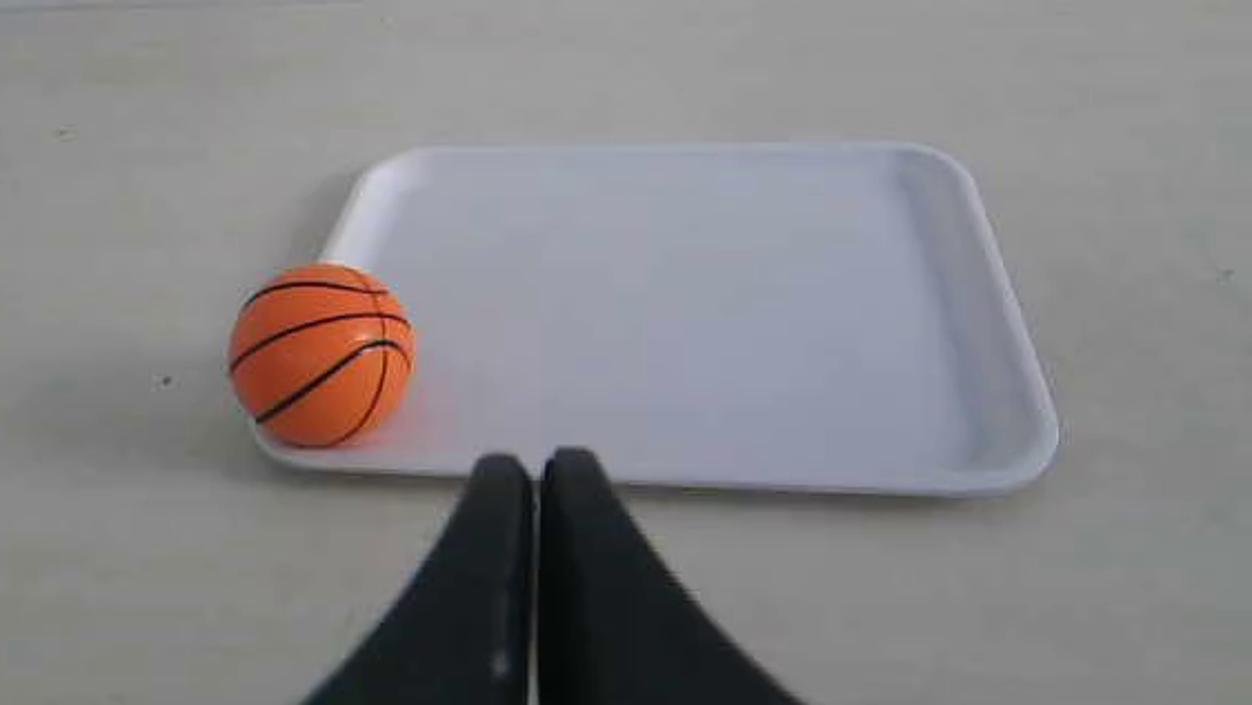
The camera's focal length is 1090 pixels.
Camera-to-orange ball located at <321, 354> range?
0.339 metres
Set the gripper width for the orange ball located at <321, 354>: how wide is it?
0.058 metres
